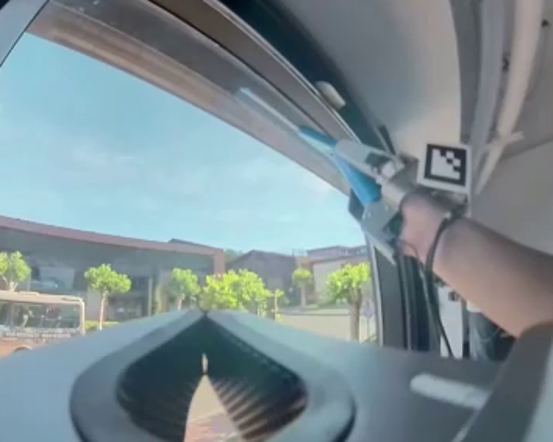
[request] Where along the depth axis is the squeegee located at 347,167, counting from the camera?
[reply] 345 mm
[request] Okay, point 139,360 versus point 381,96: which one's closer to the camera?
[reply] Point 139,360
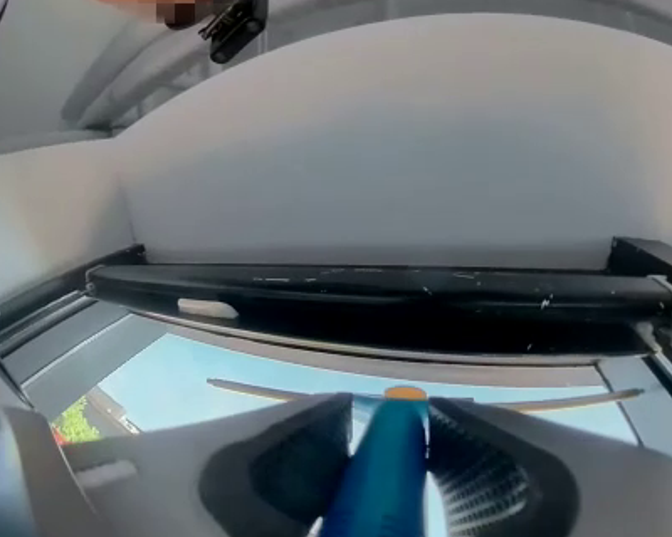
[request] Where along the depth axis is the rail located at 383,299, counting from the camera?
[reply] 177 mm
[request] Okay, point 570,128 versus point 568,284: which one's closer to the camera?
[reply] Point 568,284
